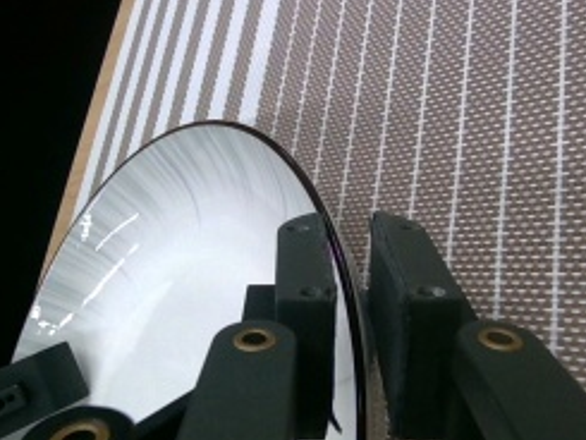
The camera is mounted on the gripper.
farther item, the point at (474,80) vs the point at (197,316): point at (197,316)
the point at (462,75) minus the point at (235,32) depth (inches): -3.7
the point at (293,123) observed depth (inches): 7.5
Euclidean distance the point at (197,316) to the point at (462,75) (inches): 4.6
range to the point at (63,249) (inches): 8.3
